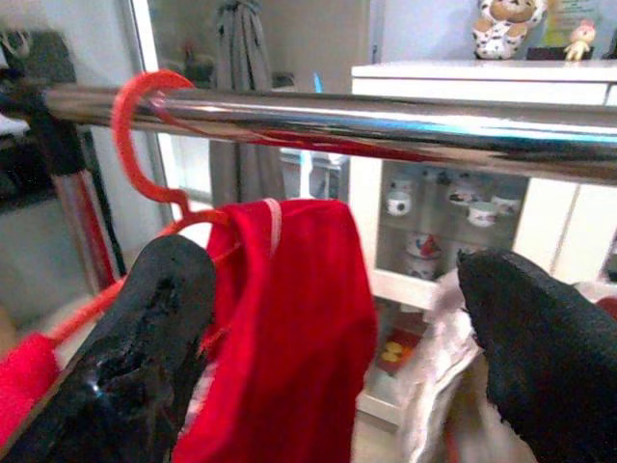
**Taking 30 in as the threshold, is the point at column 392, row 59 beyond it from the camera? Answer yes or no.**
yes

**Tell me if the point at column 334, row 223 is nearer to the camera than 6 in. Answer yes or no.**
no

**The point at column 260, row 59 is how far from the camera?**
42.2 in

